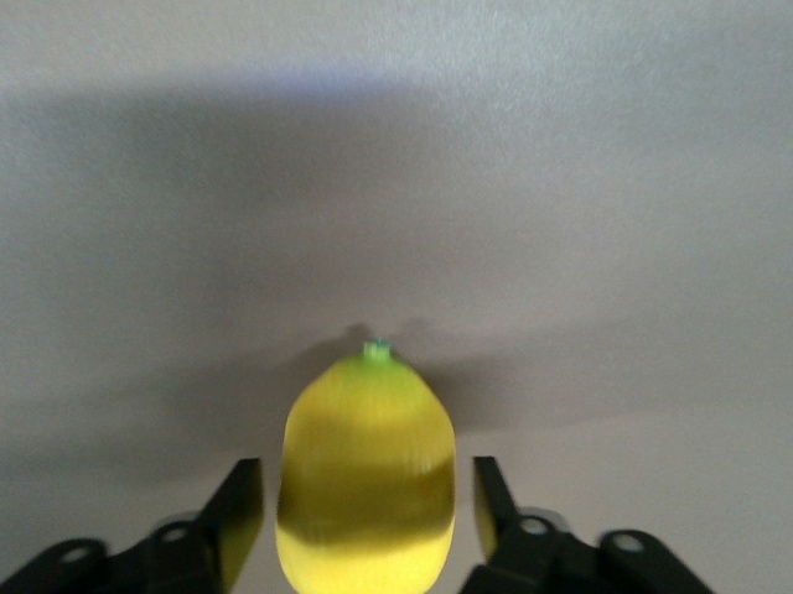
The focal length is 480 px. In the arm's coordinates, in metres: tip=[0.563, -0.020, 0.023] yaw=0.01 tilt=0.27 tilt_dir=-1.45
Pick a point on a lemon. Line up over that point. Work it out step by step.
Lemon: pixel (367, 475)
Spot straight below the gripper: (368, 473)
Gap right in the picture ≈ 0.001 m
Gap up in the picture ≈ 0.025 m
Picture right, in the arm's axes = (cos(yaw), sin(yaw)) = (cos(0.01), sin(0.01)) = (1.000, 0.010)
Picture up, in the arm's axes = (-sin(yaw), cos(yaw)) = (-0.010, 1.000)
Move = gap right × picture right + gap up × picture up = 0.001 × (1.000, 0.010) + 0.025 × (-0.010, 1.000) = (0.001, 0.025) m
Goal = tip + move = (0.563, -0.020) + (0.001, 0.025) = (0.564, 0.005) m
Distance to move = √(0.001² + 0.025²) = 0.025 m
Lined up already (within 0.02 m)? 0.025 ≥ 0.02, so no
